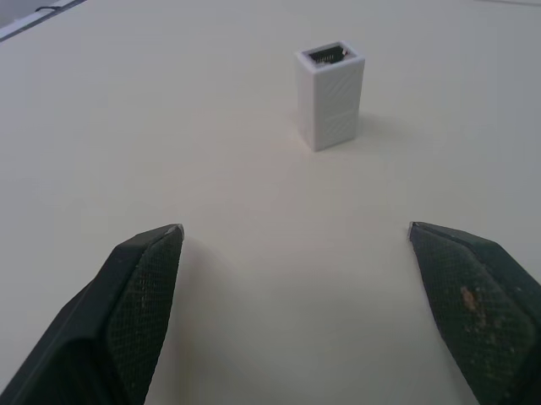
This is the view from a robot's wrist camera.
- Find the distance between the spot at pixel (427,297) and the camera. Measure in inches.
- 3.5 in
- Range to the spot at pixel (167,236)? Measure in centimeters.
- 8.8 cm
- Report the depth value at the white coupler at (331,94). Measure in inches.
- 4.6 in
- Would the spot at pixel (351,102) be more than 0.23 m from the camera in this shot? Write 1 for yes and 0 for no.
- 0
